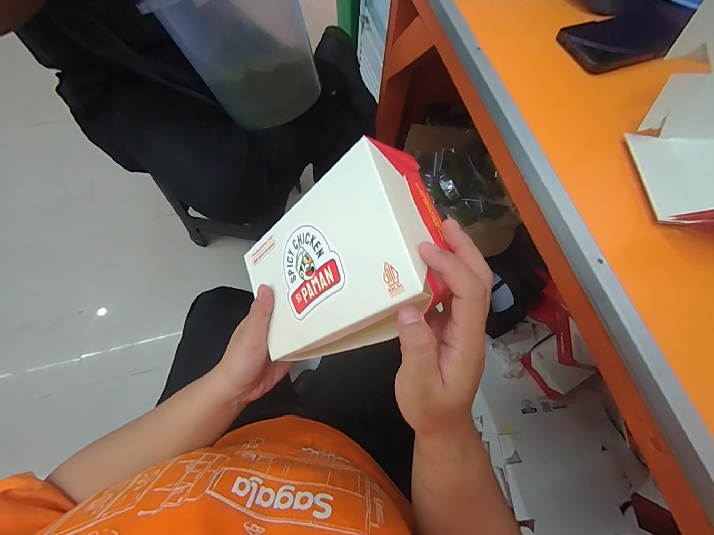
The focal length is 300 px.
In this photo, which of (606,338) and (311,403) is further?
(311,403)

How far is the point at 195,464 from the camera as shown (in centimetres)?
24.4

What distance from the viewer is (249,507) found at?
0.711 feet

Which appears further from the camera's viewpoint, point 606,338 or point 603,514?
point 603,514

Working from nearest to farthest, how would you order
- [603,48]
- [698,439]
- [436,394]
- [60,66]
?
[436,394] → [698,439] → [603,48] → [60,66]

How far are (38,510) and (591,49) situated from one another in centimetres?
72.7

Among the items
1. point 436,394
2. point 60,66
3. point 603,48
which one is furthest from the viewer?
point 60,66

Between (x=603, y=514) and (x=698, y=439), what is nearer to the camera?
(x=698, y=439)

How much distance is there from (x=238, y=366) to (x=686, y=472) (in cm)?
36.3

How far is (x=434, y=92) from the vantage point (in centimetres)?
79.3

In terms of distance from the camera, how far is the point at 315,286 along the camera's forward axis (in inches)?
8.98

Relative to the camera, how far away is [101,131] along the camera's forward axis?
0.63 meters

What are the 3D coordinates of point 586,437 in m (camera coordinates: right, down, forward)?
(0.539, 0.399, 0.707)

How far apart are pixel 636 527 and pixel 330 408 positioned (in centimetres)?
74.9

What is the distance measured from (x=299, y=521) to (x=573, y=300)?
30.3 centimetres

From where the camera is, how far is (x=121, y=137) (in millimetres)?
635

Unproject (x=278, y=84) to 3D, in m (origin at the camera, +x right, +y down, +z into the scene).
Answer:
(-0.139, -0.322, 0.530)

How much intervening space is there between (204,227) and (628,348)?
1144 millimetres

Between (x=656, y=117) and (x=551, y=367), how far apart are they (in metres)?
0.60

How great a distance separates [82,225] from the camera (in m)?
1.51

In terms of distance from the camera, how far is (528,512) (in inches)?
25.95

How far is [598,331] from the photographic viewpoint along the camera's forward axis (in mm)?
276

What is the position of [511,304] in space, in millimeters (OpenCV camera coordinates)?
(410, 99, 801)
